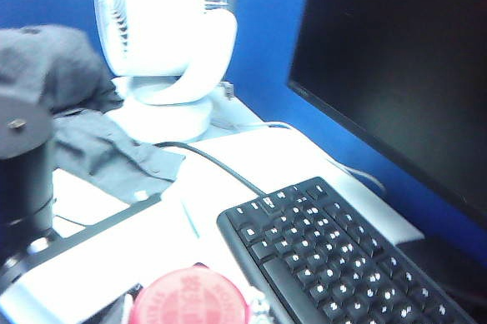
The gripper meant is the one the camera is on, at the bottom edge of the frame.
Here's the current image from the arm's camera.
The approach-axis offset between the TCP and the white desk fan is 43 cm.
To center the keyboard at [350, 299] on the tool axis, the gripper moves 11 cm to the right and 19 cm down.
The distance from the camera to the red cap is 9 cm.
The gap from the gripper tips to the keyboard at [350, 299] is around 27 cm.
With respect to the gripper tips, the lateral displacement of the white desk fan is 7 cm to the left.
